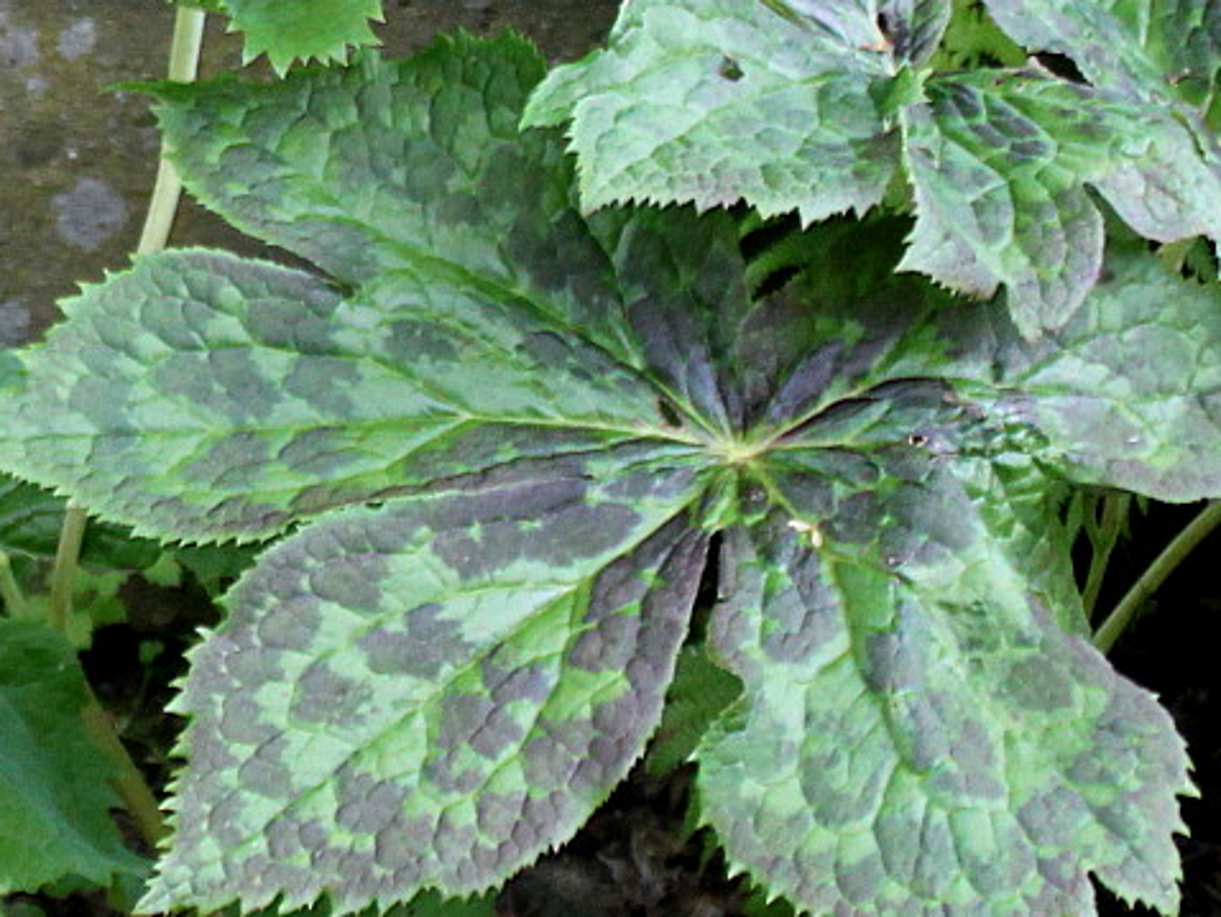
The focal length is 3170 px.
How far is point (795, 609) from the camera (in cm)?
68.5
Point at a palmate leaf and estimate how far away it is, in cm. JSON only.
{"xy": [606, 512], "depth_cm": 70.0}
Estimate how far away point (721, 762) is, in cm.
66.7
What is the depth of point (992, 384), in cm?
70.6
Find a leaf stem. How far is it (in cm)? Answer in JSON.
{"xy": [144, 246], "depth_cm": 74.9}
